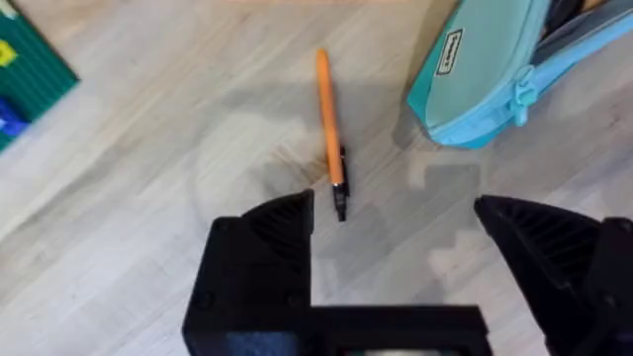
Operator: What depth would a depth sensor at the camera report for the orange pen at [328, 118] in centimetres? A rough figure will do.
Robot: Its depth is about 31 centimetres.
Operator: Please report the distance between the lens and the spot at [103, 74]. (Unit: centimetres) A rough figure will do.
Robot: Approximately 33 centimetres.
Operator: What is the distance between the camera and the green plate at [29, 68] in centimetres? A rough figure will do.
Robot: The camera is 32 centimetres from the green plate at [29, 68].
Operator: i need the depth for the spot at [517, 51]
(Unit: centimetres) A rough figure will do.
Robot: 22 centimetres or so.
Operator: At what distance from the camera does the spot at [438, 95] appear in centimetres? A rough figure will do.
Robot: Around 28 centimetres.
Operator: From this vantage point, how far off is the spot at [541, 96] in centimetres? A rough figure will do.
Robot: Estimated at 32 centimetres.
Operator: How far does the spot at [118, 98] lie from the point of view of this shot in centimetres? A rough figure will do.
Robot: 33 centimetres.
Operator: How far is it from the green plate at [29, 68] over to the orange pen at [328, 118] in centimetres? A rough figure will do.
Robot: Just about 27 centimetres.
